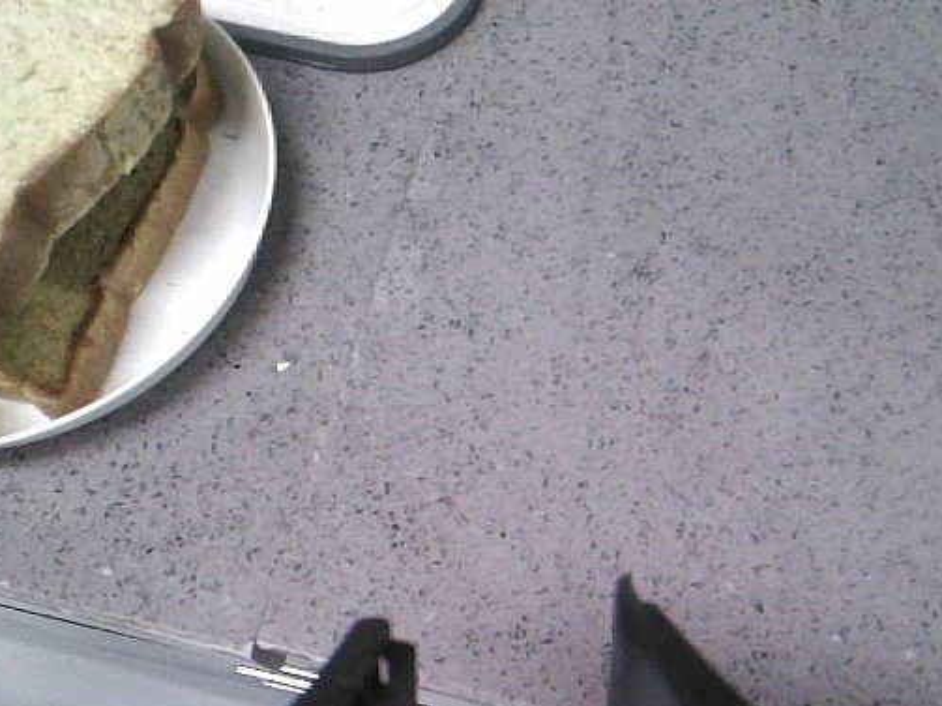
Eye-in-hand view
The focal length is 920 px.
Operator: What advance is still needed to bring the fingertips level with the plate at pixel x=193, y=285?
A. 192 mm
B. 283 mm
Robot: A.
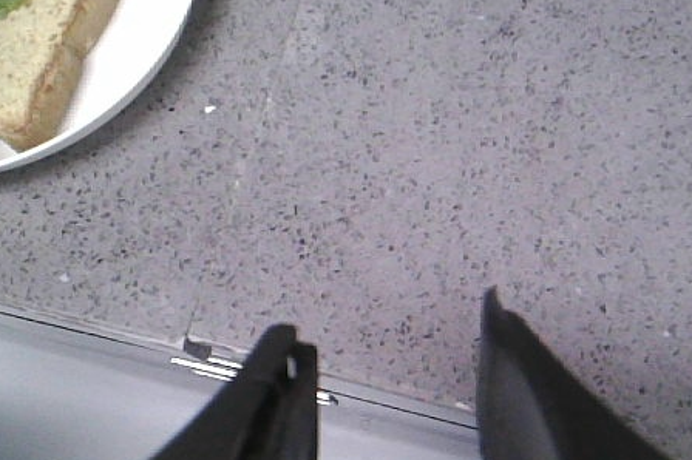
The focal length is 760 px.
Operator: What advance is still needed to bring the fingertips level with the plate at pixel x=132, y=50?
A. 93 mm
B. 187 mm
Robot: B.
